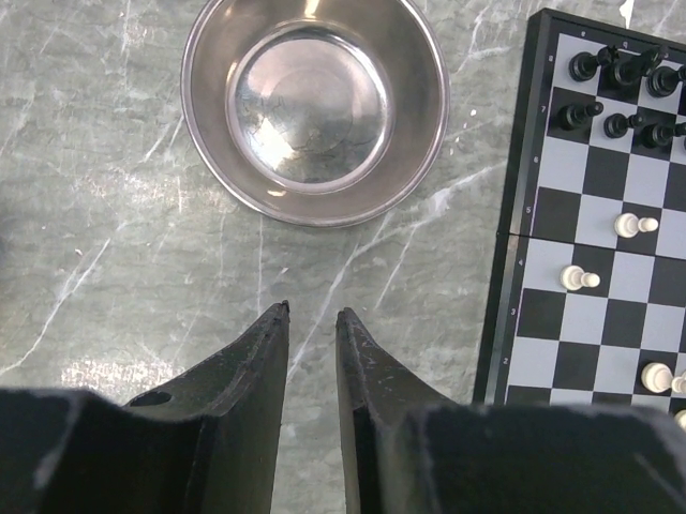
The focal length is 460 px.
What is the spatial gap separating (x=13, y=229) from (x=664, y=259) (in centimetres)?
40.4

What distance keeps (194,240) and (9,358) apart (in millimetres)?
120

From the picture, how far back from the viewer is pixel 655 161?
311 mm

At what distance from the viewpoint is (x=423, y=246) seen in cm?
29.7

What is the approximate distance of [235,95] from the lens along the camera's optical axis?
0.870 feet

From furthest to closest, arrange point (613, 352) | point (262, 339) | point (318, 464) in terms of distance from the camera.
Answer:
point (613, 352), point (318, 464), point (262, 339)

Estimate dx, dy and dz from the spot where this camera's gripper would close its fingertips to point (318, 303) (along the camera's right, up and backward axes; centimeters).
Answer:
(-0.5, -1.0, -13.5)

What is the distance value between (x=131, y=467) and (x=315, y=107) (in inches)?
10.10

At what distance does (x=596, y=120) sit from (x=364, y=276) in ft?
0.59

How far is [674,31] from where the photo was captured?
0.33 meters

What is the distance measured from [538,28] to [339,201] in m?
0.17

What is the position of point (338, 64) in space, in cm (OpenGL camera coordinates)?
(-0.3, 11.4, -27.5)

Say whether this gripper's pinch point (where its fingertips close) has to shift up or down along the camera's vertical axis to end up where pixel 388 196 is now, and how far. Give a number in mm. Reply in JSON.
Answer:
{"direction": "up", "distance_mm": 52}

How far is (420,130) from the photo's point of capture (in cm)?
26.5

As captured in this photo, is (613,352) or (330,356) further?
(613,352)

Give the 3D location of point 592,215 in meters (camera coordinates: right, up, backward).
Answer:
(0.161, 0.027, -0.303)

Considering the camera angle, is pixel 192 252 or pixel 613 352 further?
pixel 613 352

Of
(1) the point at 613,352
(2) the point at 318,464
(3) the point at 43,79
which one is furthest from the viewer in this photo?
(1) the point at 613,352

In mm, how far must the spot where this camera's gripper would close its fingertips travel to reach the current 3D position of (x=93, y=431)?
115

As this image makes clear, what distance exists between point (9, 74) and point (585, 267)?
0.36m

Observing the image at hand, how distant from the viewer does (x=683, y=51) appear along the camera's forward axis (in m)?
0.31

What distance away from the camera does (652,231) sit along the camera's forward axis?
31.4cm

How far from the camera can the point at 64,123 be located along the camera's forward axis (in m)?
0.25

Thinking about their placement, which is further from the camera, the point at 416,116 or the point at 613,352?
the point at 613,352

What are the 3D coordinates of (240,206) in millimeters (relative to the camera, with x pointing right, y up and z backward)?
(-60, 30, -270)

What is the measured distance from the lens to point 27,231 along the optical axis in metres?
0.25

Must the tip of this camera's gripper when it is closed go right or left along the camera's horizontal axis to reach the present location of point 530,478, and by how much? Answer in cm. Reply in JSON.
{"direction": "right", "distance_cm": 2.2}
